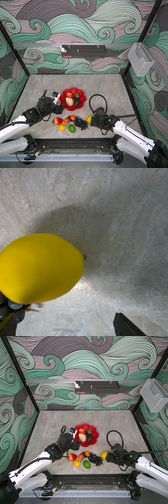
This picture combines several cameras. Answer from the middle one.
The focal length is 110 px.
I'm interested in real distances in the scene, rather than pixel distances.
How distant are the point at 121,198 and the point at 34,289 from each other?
0.113 m

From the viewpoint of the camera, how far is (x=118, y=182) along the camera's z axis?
0.389 ft

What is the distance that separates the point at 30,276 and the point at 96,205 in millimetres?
93

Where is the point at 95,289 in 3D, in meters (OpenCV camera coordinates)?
(0.013, 0.042, 0.138)

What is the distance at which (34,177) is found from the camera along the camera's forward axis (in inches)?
4.92

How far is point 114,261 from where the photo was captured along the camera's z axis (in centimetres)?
13.1

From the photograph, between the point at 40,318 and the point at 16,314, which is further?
the point at 40,318

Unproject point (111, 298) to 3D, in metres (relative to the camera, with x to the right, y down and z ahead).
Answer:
(0.031, 0.051, 0.138)

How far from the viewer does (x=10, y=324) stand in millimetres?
71

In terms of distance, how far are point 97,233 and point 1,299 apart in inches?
5.08

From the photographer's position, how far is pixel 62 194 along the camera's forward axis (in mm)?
125

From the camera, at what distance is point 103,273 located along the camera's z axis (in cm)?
13.4

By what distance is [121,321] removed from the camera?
0.290 ft

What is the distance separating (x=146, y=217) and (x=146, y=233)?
14 mm

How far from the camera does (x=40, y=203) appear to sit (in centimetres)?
12.9

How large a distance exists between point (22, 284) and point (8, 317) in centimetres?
2.5

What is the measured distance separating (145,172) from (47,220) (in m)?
0.105

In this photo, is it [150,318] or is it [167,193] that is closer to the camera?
[167,193]

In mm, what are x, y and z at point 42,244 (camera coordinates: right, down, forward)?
(-33, -5, 83)

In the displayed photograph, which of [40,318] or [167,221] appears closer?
[167,221]

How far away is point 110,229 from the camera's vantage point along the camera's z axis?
12.6 centimetres
